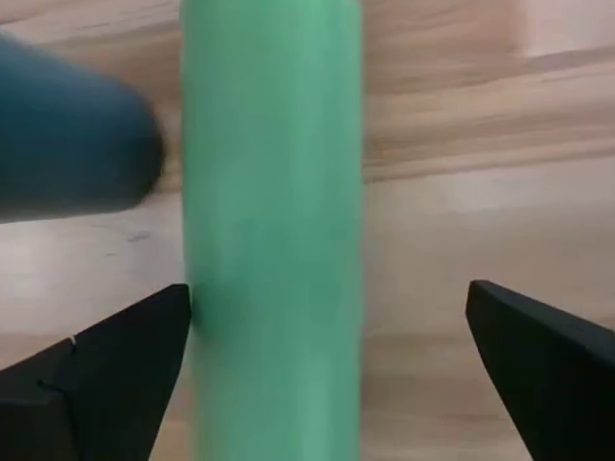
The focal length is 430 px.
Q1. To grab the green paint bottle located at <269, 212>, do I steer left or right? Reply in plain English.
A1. I'd say left.

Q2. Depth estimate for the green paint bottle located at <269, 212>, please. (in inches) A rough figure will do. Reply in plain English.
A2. 4 inches from the camera.

